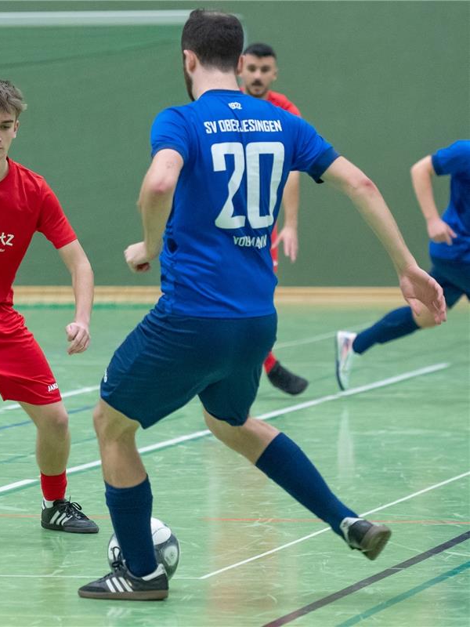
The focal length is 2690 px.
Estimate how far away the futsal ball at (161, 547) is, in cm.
962.5
